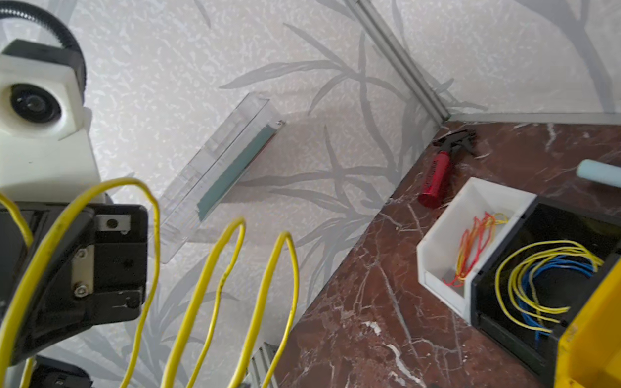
Is the surface at 563,329 in front of the surface at 508,246, as seen from the camera?
[a] Yes [b] No
a

Is the surface at 362,172 in front of the surface at 260,83, as seen from the camera?
[a] Yes [b] No
b

Is the surface at 430,128 in front of the surface at 22,249, as seen from the camera?
[a] No [b] Yes
a

what depth is the surface at 345,56 at
[a] 79 centimeters [b] 115 centimeters
a

What's the straight distance from the surface at 260,83 over to the surface at 22,249?
[a] 203 centimeters [b] 113 centimeters [c] 63 centimeters
c

